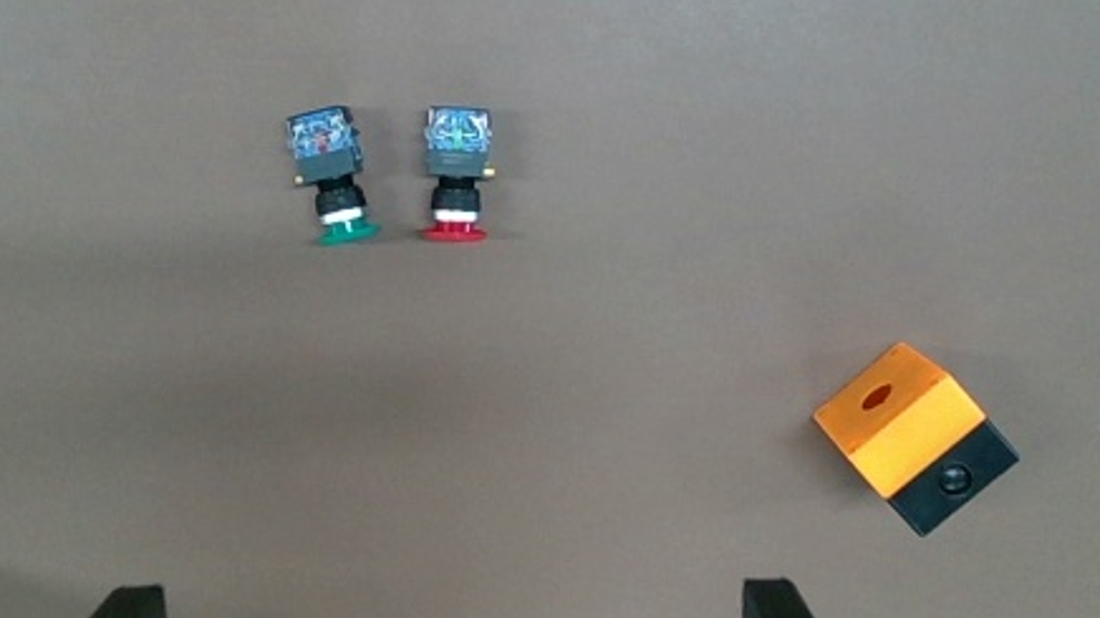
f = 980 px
will need to grip the orange box, how wide is it
Answer: 7.0 cm
